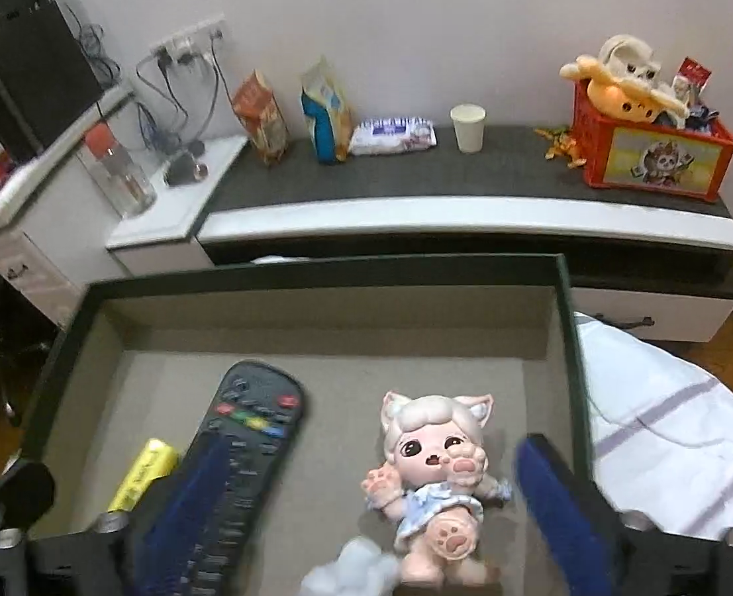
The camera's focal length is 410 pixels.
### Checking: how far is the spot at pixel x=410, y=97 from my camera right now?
~88.9 centimeters

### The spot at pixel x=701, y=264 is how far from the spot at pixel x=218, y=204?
~109.1 centimeters

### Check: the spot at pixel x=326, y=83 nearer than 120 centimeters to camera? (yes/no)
yes

